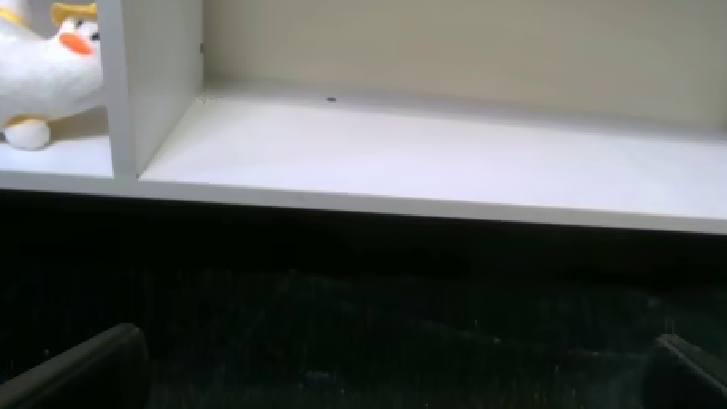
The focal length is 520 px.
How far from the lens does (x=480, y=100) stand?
493 mm

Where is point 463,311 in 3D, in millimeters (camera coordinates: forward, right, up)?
(372, 72, -76)

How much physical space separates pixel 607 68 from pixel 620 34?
0.034 meters

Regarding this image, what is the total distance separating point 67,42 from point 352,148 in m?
0.184

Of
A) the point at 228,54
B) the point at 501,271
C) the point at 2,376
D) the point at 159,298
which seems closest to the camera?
the point at 2,376

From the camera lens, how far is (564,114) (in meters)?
0.489

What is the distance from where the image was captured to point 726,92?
49.1cm

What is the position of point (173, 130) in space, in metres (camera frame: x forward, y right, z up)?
(0.366, -0.131, 0.051)

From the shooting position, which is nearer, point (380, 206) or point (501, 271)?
point (380, 206)

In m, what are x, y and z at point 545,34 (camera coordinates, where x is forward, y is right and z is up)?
(0.462, 0.168, 0.157)

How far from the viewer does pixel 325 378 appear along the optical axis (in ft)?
1.019

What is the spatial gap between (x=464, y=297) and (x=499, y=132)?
5.54 inches

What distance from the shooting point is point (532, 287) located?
1.324 feet

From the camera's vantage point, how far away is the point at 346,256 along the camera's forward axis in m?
0.420

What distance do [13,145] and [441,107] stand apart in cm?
32.1

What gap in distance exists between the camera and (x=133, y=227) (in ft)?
1.405

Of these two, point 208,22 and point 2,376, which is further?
point 208,22

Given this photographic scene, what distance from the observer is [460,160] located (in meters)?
0.369

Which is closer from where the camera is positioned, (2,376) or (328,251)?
(2,376)

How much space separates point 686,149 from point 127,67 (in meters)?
0.445

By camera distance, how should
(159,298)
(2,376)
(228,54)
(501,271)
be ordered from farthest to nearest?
(228,54) > (501,271) > (159,298) > (2,376)

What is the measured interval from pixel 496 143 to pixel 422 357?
0.177 meters

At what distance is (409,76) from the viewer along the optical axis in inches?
18.95
